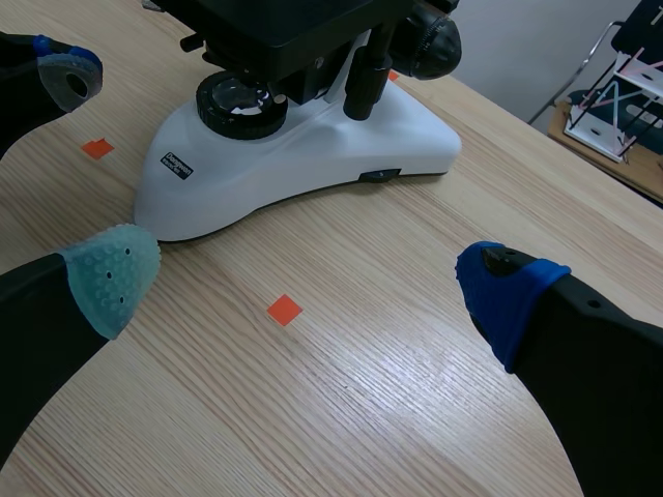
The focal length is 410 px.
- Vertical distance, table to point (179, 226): 2.8cm
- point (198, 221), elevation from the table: 3.1cm
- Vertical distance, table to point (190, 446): 0.0cm
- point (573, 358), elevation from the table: 21.8cm
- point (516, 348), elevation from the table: 20.2cm
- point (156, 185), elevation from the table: 4.9cm
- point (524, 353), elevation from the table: 20.3cm
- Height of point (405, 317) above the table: 0.0cm
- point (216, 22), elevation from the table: 18.2cm
